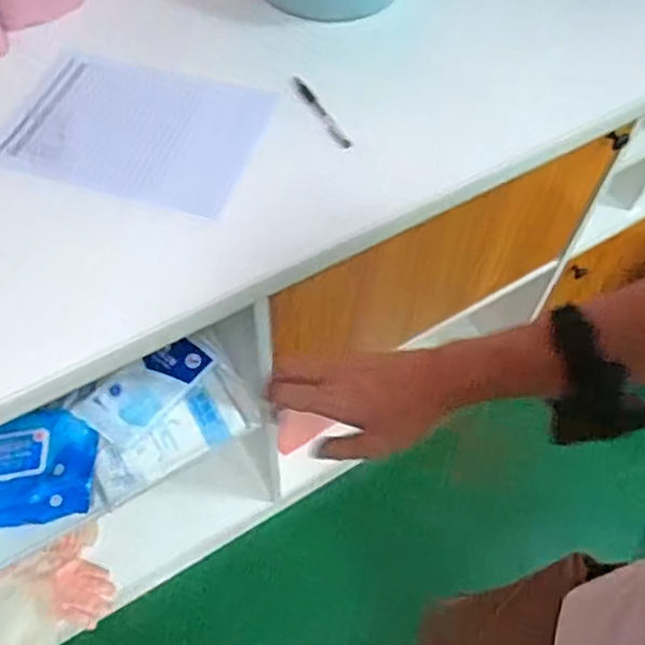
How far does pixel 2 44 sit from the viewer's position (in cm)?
83.1

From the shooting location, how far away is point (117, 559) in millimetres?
1339

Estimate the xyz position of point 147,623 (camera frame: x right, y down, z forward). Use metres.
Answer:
(-0.346, 0.586, 1.370)

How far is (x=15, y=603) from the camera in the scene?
1264 millimetres

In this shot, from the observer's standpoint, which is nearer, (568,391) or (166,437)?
(568,391)

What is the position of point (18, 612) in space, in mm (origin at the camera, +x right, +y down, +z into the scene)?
(-555, 522, 1265)

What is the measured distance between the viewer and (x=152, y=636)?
136.4cm

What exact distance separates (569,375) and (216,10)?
29.61 inches

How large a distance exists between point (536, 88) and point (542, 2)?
0.167 meters

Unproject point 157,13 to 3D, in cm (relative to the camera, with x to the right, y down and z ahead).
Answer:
(-25.3, -47.3, 96.3)

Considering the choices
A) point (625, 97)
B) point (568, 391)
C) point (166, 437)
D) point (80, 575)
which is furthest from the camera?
point (80, 575)

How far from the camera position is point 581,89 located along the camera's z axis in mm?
1182

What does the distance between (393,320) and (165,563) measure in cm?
66.2

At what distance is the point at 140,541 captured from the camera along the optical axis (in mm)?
1354

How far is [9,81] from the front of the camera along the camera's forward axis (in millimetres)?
854

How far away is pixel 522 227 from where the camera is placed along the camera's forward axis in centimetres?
119.1

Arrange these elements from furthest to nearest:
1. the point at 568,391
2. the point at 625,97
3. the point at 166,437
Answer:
1. the point at 625,97
2. the point at 166,437
3. the point at 568,391

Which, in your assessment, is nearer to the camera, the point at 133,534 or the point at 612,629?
the point at 612,629

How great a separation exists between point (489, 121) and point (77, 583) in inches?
46.18

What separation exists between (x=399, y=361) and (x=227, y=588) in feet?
3.352

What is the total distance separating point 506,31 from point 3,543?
1.090 m

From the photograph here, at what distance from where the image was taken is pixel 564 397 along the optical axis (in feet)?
1.619
